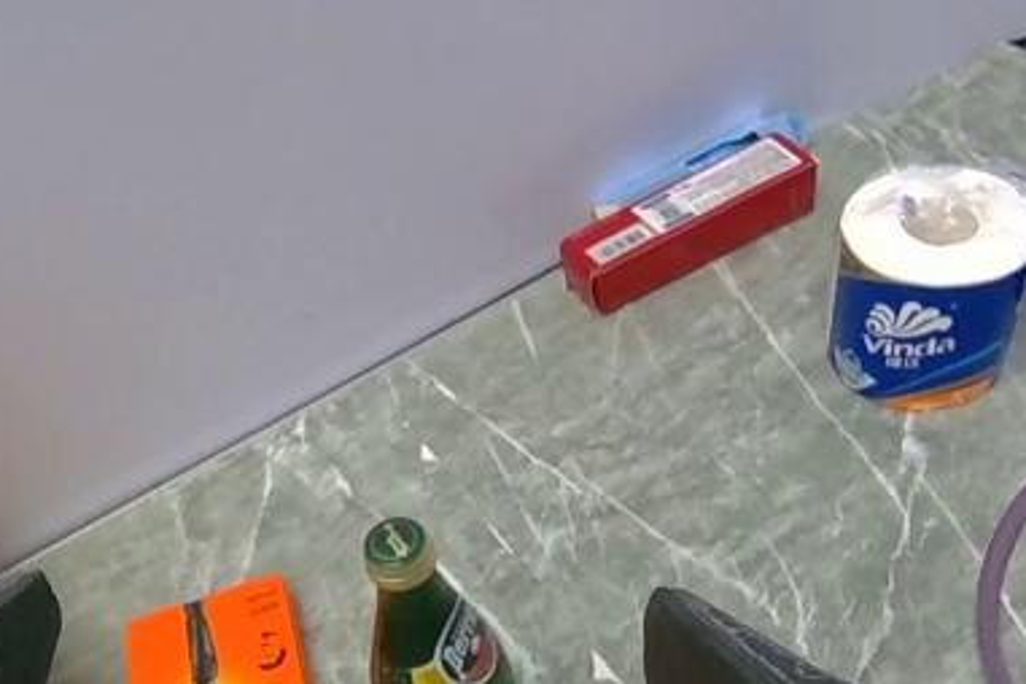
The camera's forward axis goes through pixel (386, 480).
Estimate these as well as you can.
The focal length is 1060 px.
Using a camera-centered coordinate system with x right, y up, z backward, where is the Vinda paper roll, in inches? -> (12.0, 5.2, -22.9)
